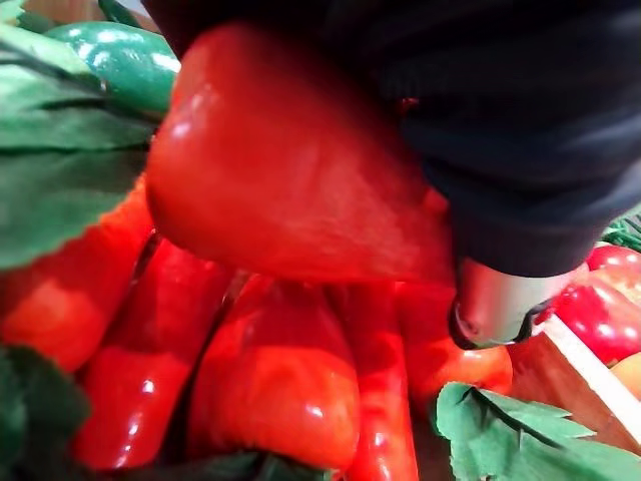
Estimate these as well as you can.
The spot at pixel 463,288 appears at a camera distance of 6.4 cm.
Depth-wise, of the spot at pixel 83,92 and the spot at pixel 506,64, the nearer is the spot at pixel 506,64.
Measured point to point, the red pepper at 291,170 and the spot at pixel 484,337 are 5.4 cm apart.
The range from the camera to the spot at pixel 484,337 is 6.7 cm.
Along the camera's viewing axis, the spot at pixel 199,225 is 5.5 cm out.
